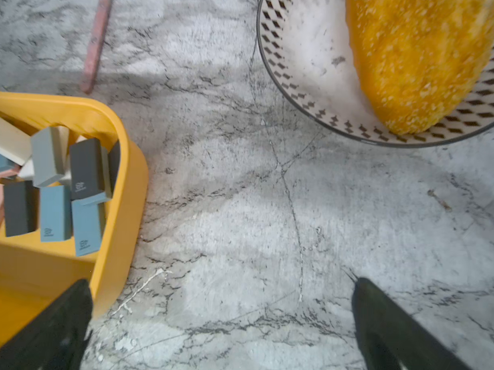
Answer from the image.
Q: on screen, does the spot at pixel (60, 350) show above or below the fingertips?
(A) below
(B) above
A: (A)
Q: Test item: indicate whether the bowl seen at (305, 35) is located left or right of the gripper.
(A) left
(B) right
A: (B)
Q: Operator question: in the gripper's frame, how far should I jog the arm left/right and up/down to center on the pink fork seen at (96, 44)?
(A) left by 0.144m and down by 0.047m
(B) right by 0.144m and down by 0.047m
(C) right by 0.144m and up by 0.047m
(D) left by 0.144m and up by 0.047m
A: (D)
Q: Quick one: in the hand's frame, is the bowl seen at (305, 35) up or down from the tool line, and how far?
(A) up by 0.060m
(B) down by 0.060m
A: (A)
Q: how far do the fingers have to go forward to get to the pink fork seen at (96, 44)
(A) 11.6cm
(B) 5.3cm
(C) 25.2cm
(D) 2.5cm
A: (C)
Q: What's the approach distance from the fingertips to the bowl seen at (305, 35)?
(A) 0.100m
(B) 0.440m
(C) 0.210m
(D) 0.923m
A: (C)
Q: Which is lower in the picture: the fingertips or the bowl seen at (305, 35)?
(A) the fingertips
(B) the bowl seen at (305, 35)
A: (A)
